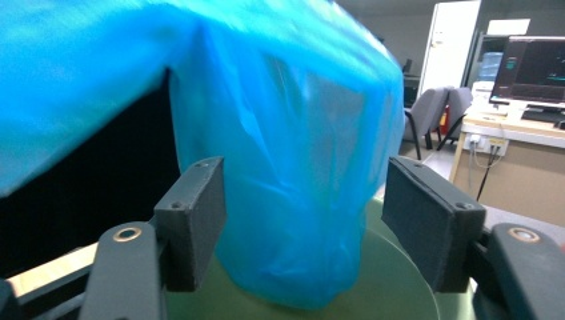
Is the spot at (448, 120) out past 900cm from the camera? No
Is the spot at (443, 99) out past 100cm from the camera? Yes
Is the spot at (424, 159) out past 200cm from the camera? Yes
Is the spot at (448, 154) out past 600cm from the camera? No
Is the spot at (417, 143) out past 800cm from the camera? No
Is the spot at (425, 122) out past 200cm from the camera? Yes
